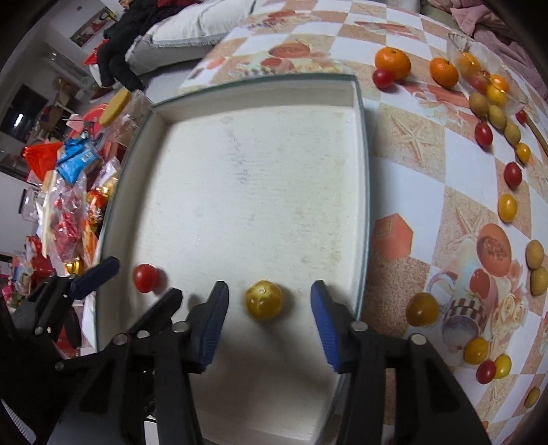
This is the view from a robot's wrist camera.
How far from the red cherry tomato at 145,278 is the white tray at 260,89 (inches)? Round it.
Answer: About 7 in apart.
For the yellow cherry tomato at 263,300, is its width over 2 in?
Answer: no
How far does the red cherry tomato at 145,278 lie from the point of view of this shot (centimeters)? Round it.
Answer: Estimated at 15 cm.
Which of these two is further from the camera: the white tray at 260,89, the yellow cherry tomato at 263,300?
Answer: The white tray lies farther out.
